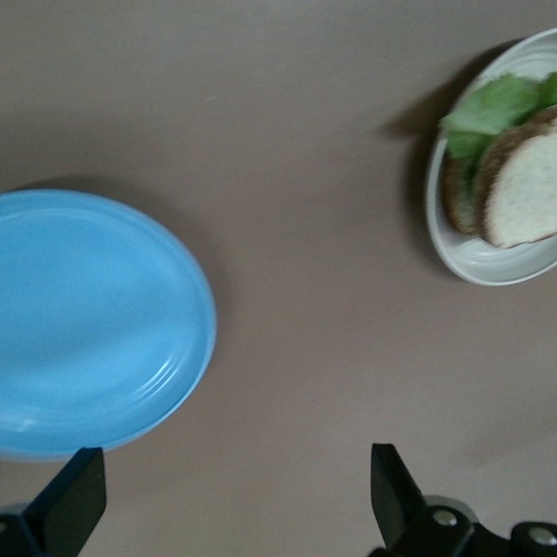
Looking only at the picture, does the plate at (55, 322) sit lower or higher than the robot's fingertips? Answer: higher
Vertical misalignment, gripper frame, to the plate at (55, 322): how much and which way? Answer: up 2.4 centimeters
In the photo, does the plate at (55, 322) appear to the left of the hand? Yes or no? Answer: yes
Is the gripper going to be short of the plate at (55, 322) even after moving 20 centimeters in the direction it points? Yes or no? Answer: no
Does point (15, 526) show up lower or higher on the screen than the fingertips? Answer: lower
